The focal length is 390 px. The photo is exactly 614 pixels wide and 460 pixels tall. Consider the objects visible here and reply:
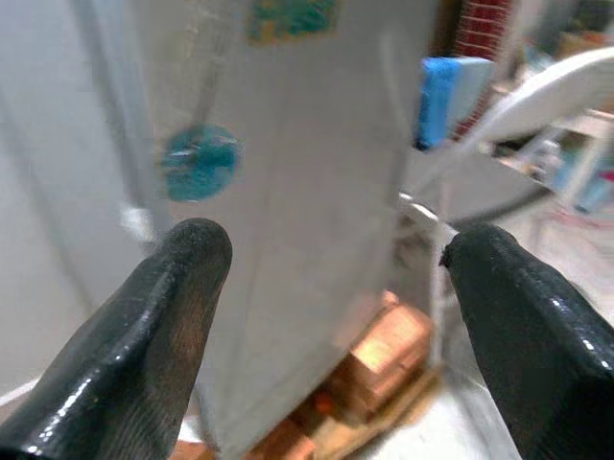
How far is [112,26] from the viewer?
24.2cm

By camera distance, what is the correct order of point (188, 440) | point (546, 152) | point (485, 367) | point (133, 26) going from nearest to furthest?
point (485, 367), point (133, 26), point (188, 440), point (546, 152)

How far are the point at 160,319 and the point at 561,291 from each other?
6.8cm

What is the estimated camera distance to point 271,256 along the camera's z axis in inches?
18.06

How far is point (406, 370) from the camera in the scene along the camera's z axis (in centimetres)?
87.4

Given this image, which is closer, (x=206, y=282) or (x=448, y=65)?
(x=206, y=282)

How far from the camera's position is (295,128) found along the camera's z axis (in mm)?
401

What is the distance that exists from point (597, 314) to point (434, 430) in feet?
3.147

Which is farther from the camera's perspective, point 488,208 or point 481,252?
point 488,208

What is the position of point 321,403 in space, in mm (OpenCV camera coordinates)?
(34, 422, 906)

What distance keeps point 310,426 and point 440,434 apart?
29.4cm

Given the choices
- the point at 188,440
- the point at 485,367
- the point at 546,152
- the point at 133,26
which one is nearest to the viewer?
the point at 485,367

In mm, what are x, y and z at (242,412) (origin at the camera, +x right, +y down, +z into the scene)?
(-95, 275, 563)

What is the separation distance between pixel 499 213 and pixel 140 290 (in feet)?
3.037

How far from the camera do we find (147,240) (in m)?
0.351

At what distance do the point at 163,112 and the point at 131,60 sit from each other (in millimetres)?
41

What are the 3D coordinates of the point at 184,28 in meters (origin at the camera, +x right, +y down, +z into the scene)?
(-0.087, -0.138, 0.272)

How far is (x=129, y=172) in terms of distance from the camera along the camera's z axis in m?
0.305

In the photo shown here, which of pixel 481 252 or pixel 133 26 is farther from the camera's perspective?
pixel 133 26

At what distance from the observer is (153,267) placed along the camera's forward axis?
0.071 metres

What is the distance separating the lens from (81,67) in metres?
0.283

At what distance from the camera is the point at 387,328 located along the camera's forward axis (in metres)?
0.866

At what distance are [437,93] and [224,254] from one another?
40.80 inches
